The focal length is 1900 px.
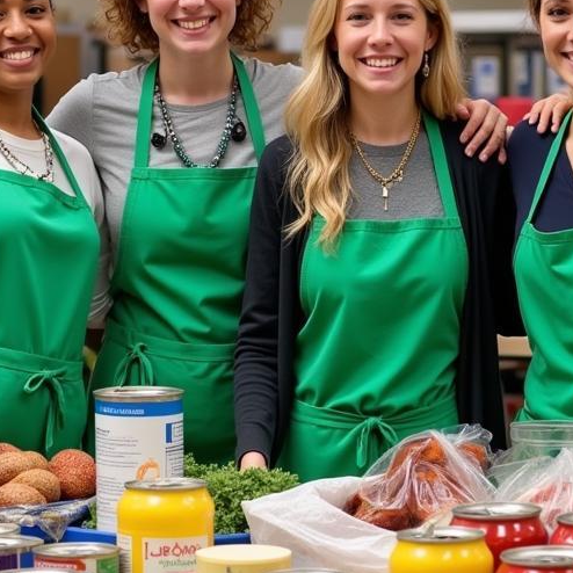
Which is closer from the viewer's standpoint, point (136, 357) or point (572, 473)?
point (572, 473)

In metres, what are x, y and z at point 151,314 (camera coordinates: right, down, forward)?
(-0.23, 0.05, 3.18)

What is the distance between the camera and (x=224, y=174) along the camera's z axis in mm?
3157

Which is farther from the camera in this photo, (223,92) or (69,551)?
(223,92)

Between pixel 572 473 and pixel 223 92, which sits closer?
pixel 572 473

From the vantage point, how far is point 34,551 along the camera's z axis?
216 centimetres

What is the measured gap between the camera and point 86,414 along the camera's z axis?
3.14m

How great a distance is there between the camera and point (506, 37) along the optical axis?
32.1 ft

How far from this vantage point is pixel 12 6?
10.1 ft

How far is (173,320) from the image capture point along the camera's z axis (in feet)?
10.3

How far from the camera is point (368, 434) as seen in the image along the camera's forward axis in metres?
2.93

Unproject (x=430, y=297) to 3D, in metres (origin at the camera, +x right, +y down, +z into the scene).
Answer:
(0.23, 0.02, 2.96)

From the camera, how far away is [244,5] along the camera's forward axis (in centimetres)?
331

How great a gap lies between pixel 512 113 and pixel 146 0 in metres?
3.39

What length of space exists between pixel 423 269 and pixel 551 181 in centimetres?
25

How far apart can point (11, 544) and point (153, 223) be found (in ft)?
3.46

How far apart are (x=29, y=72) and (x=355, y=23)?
0.53m

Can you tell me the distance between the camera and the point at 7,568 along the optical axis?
7.09ft

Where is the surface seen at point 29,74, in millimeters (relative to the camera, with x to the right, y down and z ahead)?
(-413, -341, 3078)

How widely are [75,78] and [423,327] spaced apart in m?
4.37

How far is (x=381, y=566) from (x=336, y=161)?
3.01 ft
